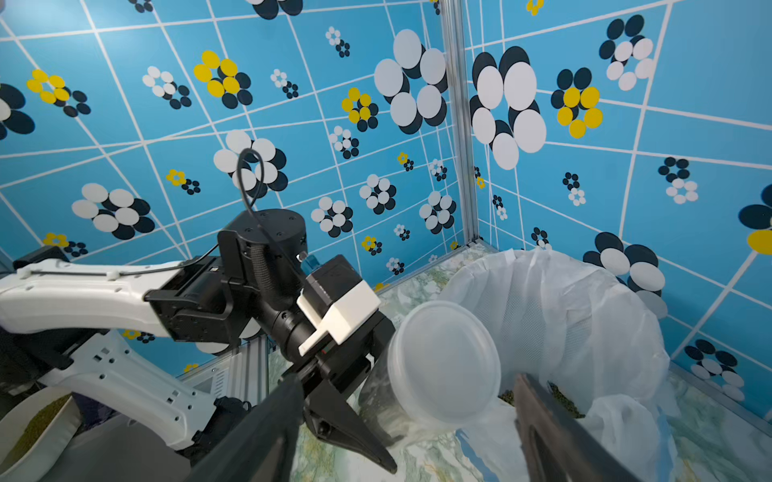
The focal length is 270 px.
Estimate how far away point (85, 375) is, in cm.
33.8
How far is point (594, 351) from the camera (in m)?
0.372
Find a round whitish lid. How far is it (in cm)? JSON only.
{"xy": [443, 355], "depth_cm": 13.3}
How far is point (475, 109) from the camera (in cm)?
73.7
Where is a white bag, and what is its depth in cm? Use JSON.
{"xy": [575, 330], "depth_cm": 39.7}
